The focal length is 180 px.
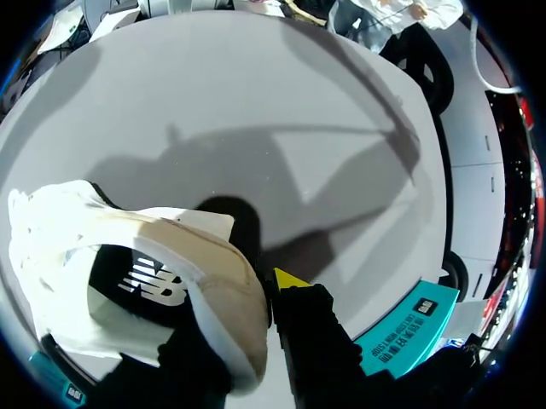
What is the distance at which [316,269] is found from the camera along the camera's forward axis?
0.205 meters

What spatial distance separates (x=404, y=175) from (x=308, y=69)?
0.867ft

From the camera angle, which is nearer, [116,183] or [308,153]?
[116,183]

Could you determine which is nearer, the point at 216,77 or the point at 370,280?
the point at 216,77

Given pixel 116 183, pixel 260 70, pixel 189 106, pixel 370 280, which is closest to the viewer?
pixel 116 183

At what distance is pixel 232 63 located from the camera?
168mm

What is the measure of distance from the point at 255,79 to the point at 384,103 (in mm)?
268

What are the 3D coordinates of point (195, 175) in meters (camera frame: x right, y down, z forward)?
(-0.067, -0.026, 0.160)

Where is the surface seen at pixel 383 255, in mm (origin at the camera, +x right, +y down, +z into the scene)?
(199, 89, 253)

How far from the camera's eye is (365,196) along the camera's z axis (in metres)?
0.233

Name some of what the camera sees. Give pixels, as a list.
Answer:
- shoe (128, 256)

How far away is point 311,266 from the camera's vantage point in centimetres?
20.3

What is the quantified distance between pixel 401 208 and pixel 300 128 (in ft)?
0.806

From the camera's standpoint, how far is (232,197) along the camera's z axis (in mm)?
172

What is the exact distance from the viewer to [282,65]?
18.9 centimetres

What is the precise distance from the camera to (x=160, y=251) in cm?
7.5

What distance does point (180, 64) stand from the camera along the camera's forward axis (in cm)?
14.7
